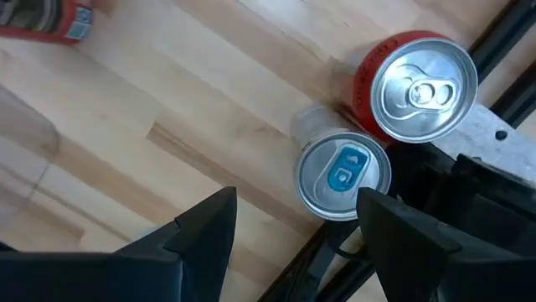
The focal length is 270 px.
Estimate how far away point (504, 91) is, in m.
0.244
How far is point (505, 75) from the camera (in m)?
0.240
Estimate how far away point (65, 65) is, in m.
0.275
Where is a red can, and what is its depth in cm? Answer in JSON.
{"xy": [53, 21], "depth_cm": 21.6}
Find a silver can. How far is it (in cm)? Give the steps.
Pixel: (343, 164)
Edge pixels: (305, 204), (356, 132)
Size in pixels = sqrt((356 - 305)^2 + (204 - 132)^2) = 88 px
True size: about 4.9 cm
Depth = focal length * true size / size in pixels = 270 * 4.9 / 88 = 15.0 cm
